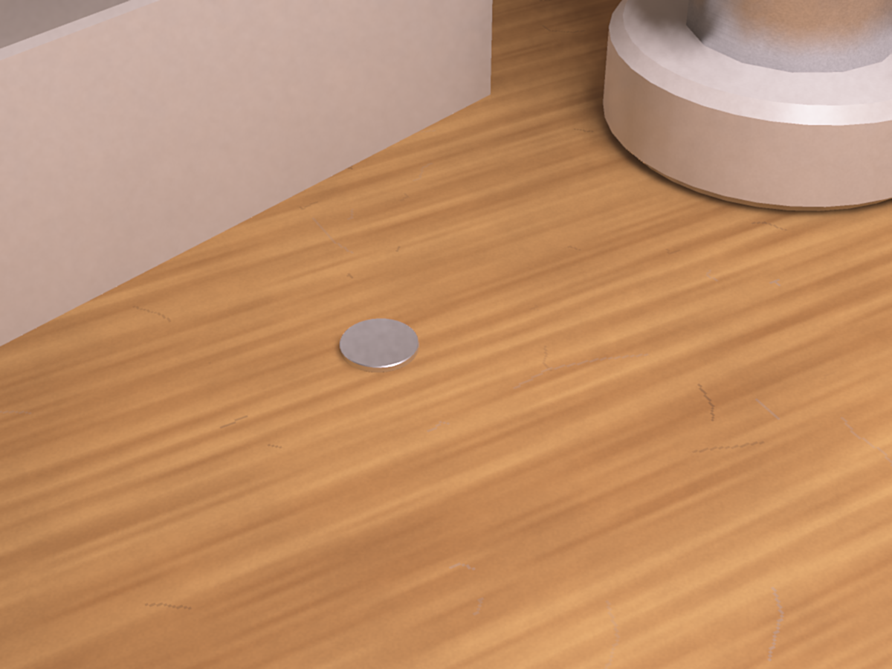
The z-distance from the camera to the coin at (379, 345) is 35 cm.
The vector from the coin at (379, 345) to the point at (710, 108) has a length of 12 cm.
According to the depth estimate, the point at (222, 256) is 39 cm from the camera.
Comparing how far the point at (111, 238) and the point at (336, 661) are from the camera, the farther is the point at (111, 238).
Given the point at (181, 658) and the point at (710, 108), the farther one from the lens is the point at (710, 108).
